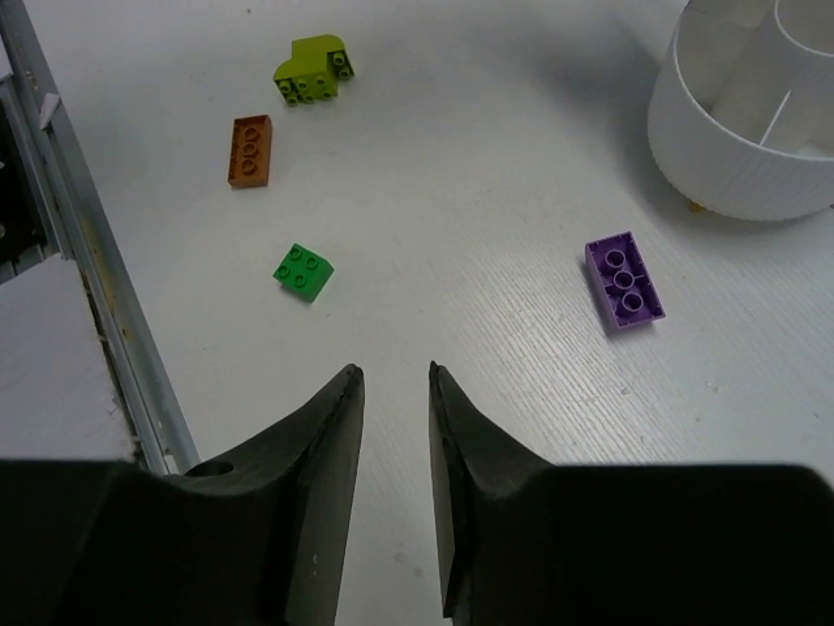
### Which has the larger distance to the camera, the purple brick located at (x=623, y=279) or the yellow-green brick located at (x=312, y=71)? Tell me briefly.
the yellow-green brick

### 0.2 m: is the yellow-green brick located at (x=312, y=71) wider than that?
no

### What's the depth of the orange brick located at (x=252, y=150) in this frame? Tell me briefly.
It's about 0.44 m away.

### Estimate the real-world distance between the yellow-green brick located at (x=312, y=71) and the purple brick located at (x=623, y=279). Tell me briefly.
Roughly 0.30 m.

